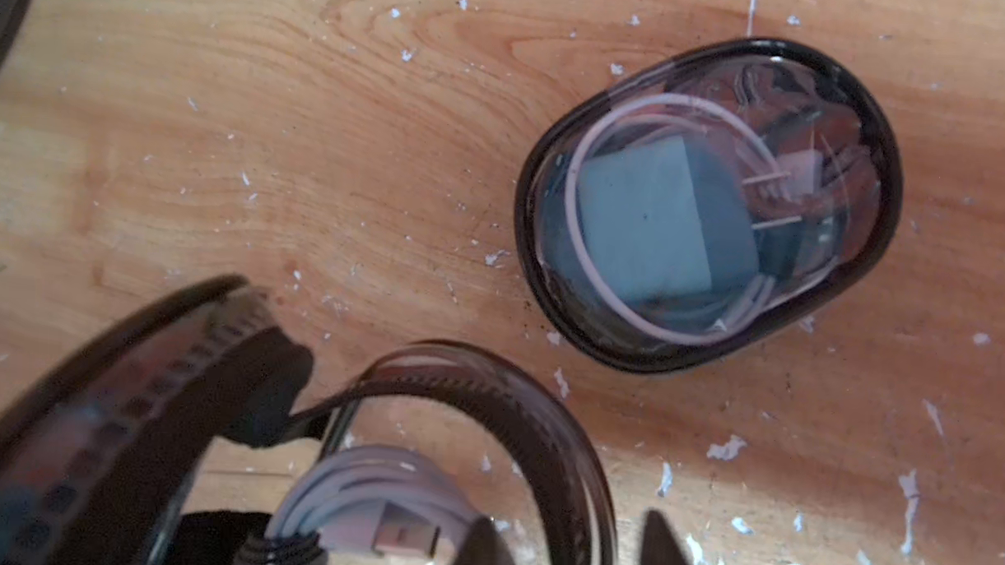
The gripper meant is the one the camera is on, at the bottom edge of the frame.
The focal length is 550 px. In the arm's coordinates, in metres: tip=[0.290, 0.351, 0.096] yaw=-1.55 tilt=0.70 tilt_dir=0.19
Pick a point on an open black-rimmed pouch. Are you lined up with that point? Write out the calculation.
Open black-rimmed pouch: pixel (55, 520)
Going straight down, the gripper lands at: (610, 465)
Gap right in the image: about -0.050 m
Gap up in the image: about 0.012 m (as if seen from straight overhead; perspective puts the point's pixel below the landing spot)
Image right, in the arm's axes = (cos(yaw), sin(yaw)) = (cos(-1.55), sin(-1.55)) = (0.021, -1.000)
Image up, in the arm's axes = (-sin(yaw), cos(yaw)) = (1.000, 0.021)
Move = gap right * image right + gap up * image up = -0.050 * (0.021, -1.000) + 0.012 * (1.000, 0.021) = (0.011, 0.050) m
Target = tip + move = (0.290, 0.351) + (0.011, 0.050) = (0.301, 0.401) m
Length of the move = sqrt(0.011^2 + 0.050^2) = 0.051 m
Lined up (within 0.02 m)? 0.051 >= 0.02, so no
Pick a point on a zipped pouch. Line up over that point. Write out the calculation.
Zipped pouch: pixel (705, 195)
Going straight down, the gripper lands at: (610, 465)
Gap right in the image: about 0.028 m
Gap up in the image: about 0.070 m
Image right, in the arm's axes = (cos(yaw), sin(yaw)) = (cos(-1.55), sin(-1.55)) = (0.021, -1.000)
Image up, in the arm's axes = (-sin(yaw), cos(yaw)) = (1.000, 0.021)
Move = gap right * image right + gap up * image up = 0.028 * (0.021, -1.000) + 0.070 * (1.000, 0.021) = (0.071, -0.027) m
Target = tip + move = (0.290, 0.351) + (0.071, -0.027) = (0.361, 0.324) m
Length of the move = sqrt(0.071^2 + (-0.027)^2) = 0.076 m
Already lined up (within 0.02 m)? 0.076 >= 0.02, so no
